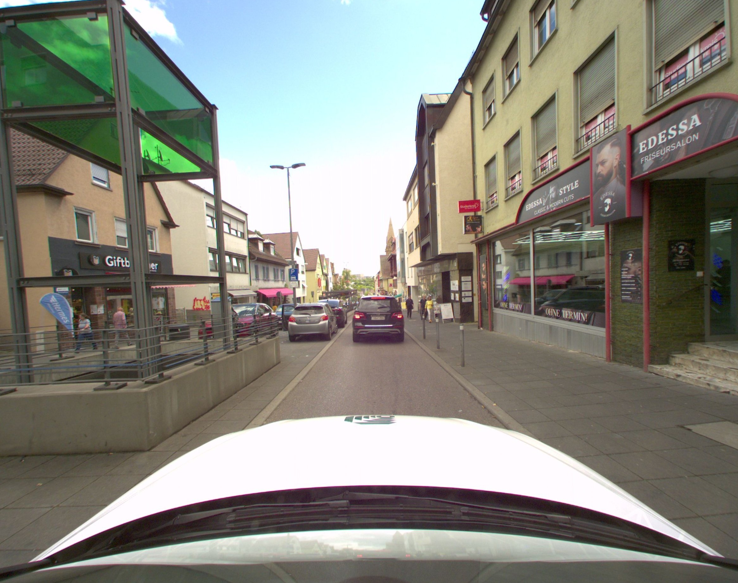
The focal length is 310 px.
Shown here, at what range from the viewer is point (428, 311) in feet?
61.5

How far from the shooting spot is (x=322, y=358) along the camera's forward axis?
8.13 metres

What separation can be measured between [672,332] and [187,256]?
26514 mm

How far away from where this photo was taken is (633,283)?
5509mm

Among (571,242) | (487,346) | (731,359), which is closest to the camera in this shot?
(731,359)

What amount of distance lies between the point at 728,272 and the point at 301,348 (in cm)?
965

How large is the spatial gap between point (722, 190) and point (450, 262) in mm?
11747

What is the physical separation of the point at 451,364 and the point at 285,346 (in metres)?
5.89

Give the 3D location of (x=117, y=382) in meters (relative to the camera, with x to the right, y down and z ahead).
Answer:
(-2.70, 0.97, 3.24)

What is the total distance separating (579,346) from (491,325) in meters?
4.87

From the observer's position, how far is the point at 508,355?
7.36m

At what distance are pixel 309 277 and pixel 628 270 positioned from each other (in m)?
64.3

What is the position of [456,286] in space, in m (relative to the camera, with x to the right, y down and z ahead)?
(4.70, -0.25, 16.62)

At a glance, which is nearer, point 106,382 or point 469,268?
point 106,382

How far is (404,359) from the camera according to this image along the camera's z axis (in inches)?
311

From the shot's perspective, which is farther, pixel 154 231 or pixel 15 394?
pixel 154 231

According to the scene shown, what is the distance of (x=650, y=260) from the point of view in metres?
5.18

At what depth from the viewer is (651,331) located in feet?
17.0

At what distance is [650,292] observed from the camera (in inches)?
204

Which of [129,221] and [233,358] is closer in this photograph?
[129,221]

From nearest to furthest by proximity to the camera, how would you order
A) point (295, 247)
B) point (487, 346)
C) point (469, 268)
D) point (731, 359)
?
point (731, 359) → point (487, 346) → point (469, 268) → point (295, 247)

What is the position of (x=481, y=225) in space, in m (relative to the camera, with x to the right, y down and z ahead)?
(4.47, -2.57, 12.38)

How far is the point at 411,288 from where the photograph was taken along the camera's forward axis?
1376 inches
